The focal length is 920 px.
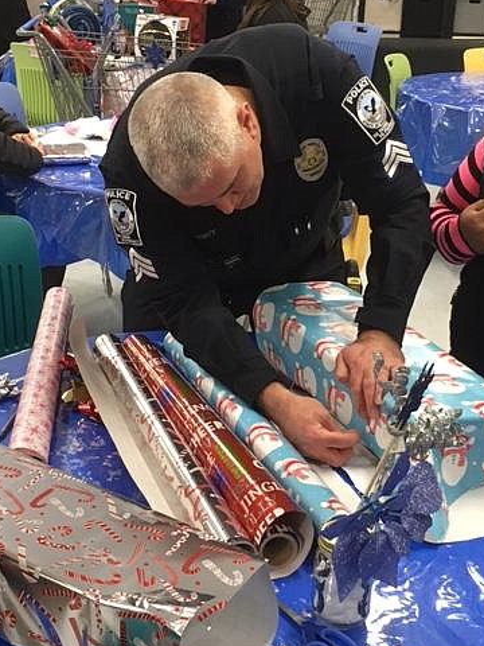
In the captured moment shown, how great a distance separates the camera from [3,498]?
3.78 ft

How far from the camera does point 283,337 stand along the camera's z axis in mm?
1598

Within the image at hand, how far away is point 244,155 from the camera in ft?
4.75

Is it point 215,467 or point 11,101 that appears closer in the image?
point 215,467

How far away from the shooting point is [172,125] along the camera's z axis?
1.38 meters

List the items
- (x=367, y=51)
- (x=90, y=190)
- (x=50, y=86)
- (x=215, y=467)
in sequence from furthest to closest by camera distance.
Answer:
(x=367, y=51) > (x=50, y=86) > (x=90, y=190) > (x=215, y=467)

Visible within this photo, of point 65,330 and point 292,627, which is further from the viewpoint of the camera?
point 65,330

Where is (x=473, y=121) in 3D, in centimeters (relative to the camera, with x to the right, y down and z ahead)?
(100, -87, 398)

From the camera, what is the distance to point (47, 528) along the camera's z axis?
3.61ft

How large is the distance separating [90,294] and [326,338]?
2.50 metres

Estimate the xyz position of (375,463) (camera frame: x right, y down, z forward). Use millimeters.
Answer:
(198, 208, 1367)

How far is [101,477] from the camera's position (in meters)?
1.37

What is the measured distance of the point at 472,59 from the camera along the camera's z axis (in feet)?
16.1

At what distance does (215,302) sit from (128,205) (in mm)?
229

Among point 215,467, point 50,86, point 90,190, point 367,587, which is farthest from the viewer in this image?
point 50,86

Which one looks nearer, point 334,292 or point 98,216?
point 334,292

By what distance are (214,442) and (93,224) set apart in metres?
1.55

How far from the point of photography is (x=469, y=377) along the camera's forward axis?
1406mm

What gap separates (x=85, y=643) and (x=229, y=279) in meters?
0.92

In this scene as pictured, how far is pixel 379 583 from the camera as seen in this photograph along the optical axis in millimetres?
1182

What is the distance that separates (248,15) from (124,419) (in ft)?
10.4

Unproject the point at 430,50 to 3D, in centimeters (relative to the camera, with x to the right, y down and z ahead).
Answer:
(150, -216, 730)

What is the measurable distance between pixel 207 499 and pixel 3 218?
49.1 inches
